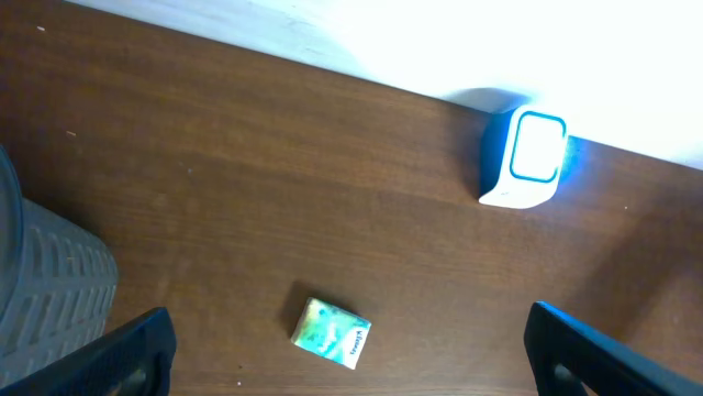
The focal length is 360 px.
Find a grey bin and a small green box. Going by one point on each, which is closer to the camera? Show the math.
Grey bin: at (49, 287), depth ≈ 20.9 cm
Small green box: at (333, 332), depth ≈ 38.8 cm
Depths: 20.9 < 38.8
Closer: grey bin
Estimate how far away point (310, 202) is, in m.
0.44
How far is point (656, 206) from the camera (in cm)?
60.0
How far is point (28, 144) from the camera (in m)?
0.37
